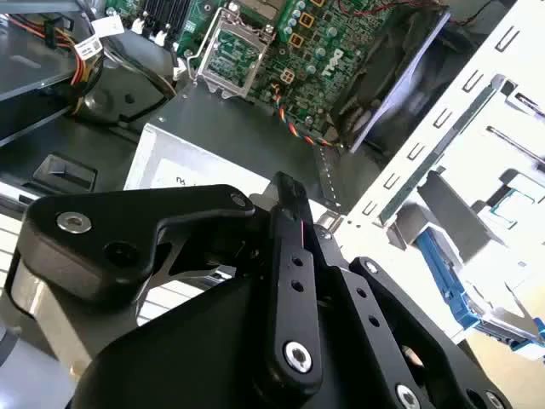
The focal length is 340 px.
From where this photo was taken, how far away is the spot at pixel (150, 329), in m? around 0.062 meters
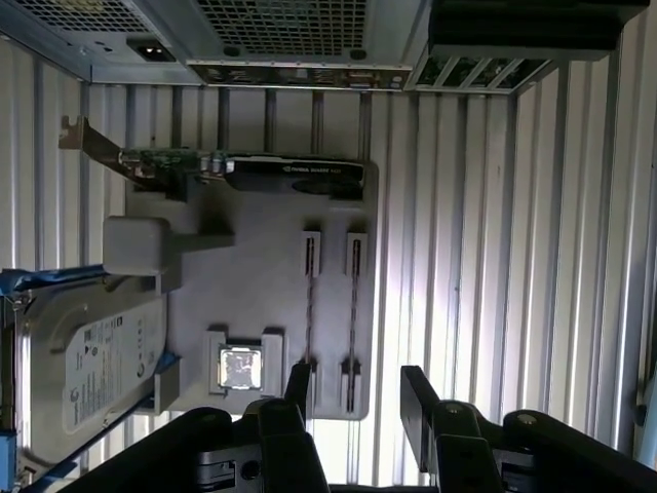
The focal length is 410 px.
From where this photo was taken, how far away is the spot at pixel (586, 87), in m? around 0.324 meters
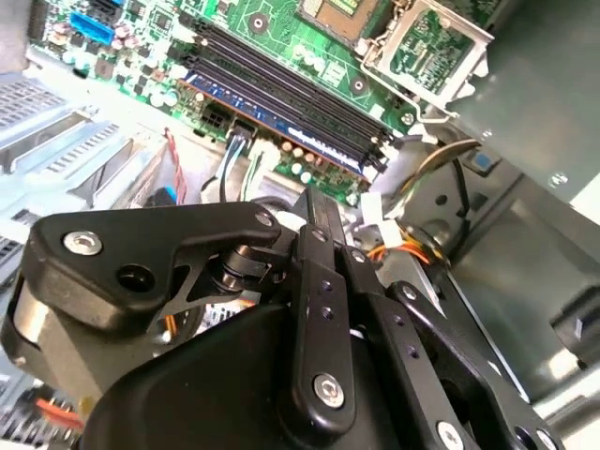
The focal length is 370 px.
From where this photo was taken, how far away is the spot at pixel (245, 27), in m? around 0.230 meters
